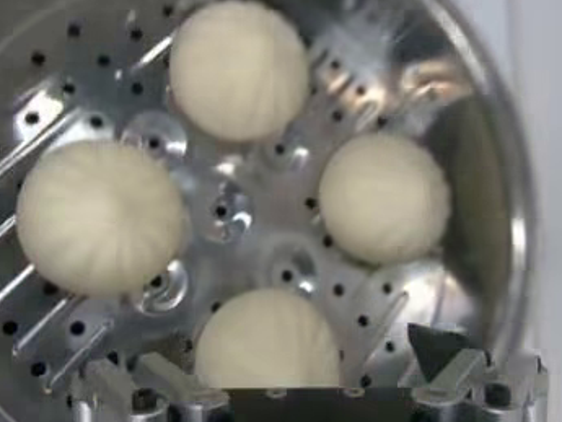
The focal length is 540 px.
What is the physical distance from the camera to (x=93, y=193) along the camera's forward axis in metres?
0.228

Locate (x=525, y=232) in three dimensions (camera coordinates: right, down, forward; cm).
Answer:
(12.2, 1.1, 26.8)

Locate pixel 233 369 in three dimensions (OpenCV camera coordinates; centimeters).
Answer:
(-2.1, 7.0, 23.7)

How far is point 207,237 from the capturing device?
0.290m

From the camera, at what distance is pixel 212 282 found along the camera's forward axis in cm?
28.5

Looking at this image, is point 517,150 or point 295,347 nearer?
point 295,347

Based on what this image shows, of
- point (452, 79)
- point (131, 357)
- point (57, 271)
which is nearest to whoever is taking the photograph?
point (57, 271)

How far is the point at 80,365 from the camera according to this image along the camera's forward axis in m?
0.254

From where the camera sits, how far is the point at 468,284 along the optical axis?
29.4cm

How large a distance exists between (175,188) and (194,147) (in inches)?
1.94

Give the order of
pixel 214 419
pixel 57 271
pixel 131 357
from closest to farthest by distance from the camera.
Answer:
pixel 214 419
pixel 57 271
pixel 131 357

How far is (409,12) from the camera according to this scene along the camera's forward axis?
0.290 m

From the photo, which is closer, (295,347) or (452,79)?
(295,347)

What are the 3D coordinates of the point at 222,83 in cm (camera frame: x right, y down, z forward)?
(-2.9, -6.3, 26.8)

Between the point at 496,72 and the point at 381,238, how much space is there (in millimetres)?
104

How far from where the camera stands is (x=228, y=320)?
0.246m

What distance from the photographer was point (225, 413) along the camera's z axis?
6.05 inches

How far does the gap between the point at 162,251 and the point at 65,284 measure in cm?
4.5

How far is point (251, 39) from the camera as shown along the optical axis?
0.267 m

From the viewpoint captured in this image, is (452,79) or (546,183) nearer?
(452,79)

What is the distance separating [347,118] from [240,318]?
14.4 cm

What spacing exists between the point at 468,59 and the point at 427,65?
24 millimetres

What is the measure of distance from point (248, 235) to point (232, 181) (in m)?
0.031
